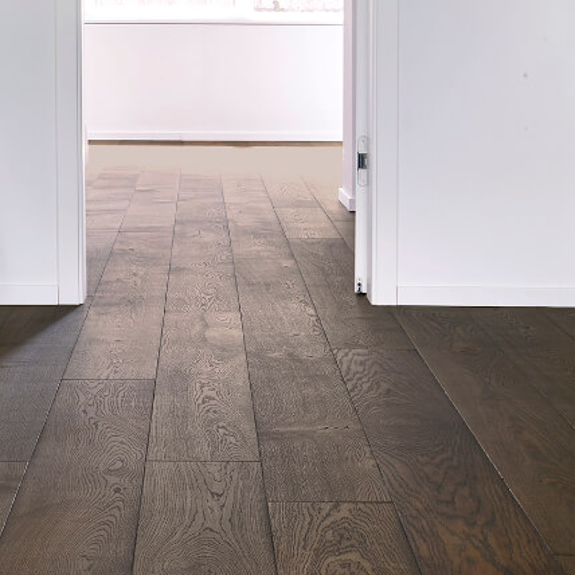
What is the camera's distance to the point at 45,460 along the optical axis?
2.34 meters

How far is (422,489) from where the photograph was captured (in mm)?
2205

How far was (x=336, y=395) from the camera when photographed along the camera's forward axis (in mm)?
2831

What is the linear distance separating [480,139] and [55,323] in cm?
129

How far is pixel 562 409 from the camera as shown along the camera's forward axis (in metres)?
2.74

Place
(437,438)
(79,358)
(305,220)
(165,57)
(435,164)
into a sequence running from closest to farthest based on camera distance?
(437,438) < (79,358) < (435,164) < (305,220) < (165,57)

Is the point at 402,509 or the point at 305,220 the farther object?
the point at 305,220

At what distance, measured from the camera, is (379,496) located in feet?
7.12

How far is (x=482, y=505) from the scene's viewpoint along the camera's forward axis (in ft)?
7.00

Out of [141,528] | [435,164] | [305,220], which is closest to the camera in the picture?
[141,528]

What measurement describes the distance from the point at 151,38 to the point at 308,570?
7866 mm

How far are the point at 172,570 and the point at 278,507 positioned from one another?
0.31m

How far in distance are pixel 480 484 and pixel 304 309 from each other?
5.10 feet

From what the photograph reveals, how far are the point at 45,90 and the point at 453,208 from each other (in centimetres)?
119

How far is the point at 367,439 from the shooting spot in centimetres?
250

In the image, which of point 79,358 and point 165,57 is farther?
point 165,57

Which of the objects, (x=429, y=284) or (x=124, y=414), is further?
(x=429, y=284)

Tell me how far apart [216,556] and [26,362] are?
1.33m

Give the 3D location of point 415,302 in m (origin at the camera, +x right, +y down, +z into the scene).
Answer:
(0.37, 0.05, 3.85)

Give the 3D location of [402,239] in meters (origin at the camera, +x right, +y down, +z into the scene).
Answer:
(0.33, -0.13, 3.83)

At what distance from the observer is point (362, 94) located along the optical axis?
400cm

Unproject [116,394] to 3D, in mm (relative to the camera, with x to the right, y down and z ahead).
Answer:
(-365, 227, 2819)

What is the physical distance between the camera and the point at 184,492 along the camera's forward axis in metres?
2.18
